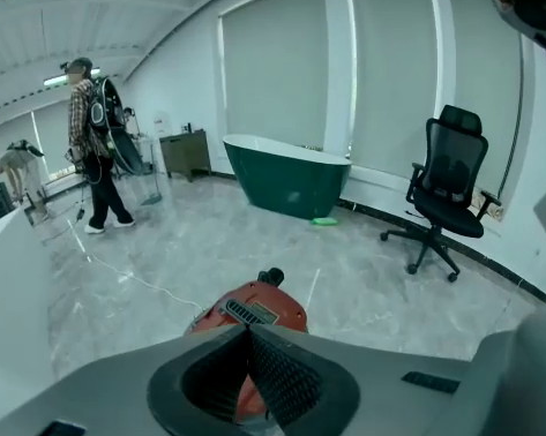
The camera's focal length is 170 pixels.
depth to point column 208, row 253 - 1.130 m.
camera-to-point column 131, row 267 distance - 0.929 m.
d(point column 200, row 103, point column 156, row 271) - 2.693 m.
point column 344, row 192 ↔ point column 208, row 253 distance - 1.483 m.
